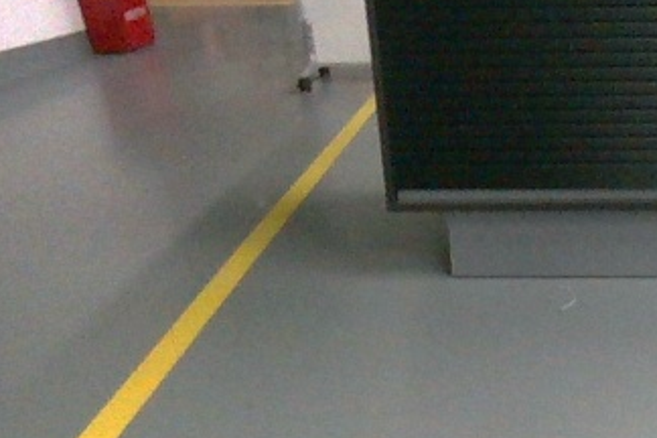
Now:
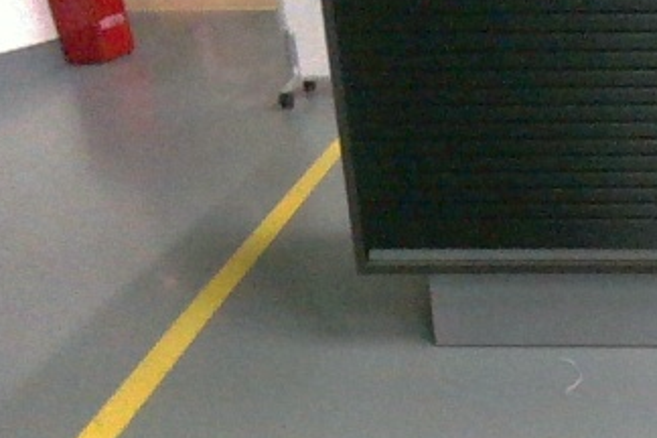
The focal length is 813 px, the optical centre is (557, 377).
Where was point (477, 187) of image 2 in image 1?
[492, 137]
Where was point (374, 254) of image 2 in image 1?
[402, 194]
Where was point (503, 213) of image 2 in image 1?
[514, 159]
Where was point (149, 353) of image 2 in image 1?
[208, 286]
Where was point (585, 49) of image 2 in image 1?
[581, 20]
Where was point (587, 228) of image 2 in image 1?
[583, 171]
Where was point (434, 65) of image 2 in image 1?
[457, 34]
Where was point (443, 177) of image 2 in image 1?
[463, 128]
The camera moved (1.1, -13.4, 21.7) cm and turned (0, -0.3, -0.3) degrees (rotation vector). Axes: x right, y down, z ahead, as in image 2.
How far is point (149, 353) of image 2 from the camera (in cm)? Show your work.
In image 1: (208, 286)
Lens distortion: small
With the camera's turn undone = (208, 286) rotated by (0, 0.3, 0.3) degrees = (214, 284)
Disparity in y = 284 − 353 = -69 px
Pixels from centre = 284 − 377 = -93 px
Depth = (focal length × move down − pixels from centre × move ahead) ÷ disparity = (813 × (-13.4) − (-93) × 21.7) ÷ (-69) = (-10894.2 − (-2018.1)) ÷ (-69) = -8876.1 ÷ (-69) = 128.6 cm
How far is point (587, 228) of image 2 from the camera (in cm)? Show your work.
In image 1: (583, 171)
Lens distortion: small
With the camera's turn undone = (583, 171) rotated by (0, 0.3, 0.3) degrees = (588, 171)
Disparity in y = 171 − 228 = -57 px
Pixels from centre = 171 − 377 = -206 px
Depth = (focal length × move down − pixels from centre × move ahead) ÷ disparity = (813 × (-13.4) − (-206) × 21.7) ÷ (-57) = (-10894.2 − (-4470.2)) ÷ (-57) = -6424 ÷ (-57) = 112.7 cm
